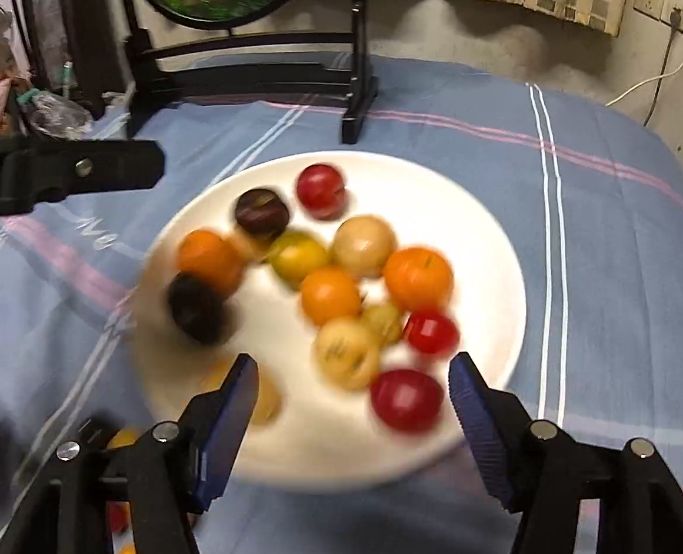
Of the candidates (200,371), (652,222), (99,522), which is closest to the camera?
(99,522)

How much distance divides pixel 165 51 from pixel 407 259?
18.34 inches

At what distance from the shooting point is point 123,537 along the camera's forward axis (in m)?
0.144

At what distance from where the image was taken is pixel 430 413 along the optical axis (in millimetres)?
156

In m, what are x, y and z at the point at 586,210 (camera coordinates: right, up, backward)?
(0.219, 0.059, -0.267)

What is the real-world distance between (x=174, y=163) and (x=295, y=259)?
23.7 cm

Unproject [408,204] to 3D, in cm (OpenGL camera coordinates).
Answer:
(5.2, 5.7, -27.6)

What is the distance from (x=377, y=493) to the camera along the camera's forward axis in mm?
164

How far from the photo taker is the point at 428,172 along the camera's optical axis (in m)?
0.274

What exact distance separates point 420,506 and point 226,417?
12.8 cm

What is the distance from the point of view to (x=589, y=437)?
0.527ft

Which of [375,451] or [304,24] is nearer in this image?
[375,451]

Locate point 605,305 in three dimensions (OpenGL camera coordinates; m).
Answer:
(0.191, -0.022, -0.211)

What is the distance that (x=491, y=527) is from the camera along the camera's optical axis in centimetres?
14.2

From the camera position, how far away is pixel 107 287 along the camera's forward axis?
264 millimetres

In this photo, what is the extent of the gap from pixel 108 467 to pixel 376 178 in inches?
10.68

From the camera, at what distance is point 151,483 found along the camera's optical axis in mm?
58

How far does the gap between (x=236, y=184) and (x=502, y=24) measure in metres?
0.886

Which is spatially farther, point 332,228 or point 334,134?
point 334,134

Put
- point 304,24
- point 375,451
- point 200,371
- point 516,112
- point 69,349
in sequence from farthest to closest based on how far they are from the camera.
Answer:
point 304,24
point 516,112
point 69,349
point 200,371
point 375,451

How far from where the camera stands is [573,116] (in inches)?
14.44

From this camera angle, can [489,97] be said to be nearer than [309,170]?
No

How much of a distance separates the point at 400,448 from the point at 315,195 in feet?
0.606
